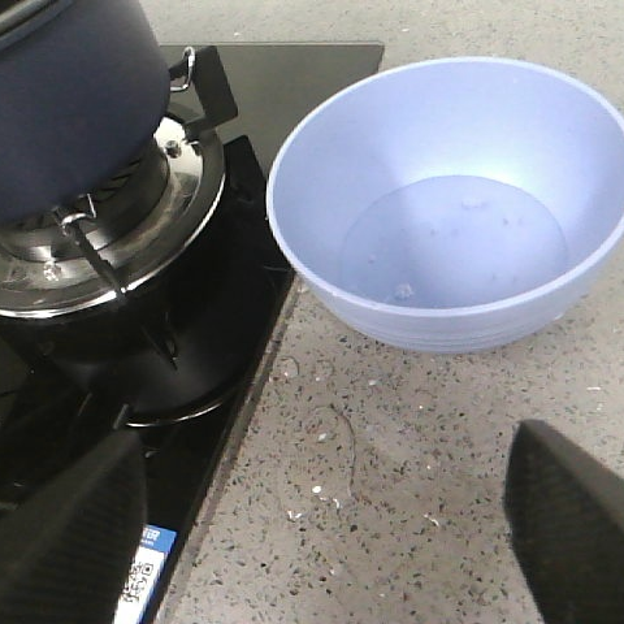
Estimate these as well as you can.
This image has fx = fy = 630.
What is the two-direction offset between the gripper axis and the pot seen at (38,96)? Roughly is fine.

Move 5 inches left and 2 inches up.

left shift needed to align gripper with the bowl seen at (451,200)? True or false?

false

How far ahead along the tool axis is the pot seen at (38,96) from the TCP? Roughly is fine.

Around 7 inches to go.

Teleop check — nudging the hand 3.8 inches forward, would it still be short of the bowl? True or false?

true

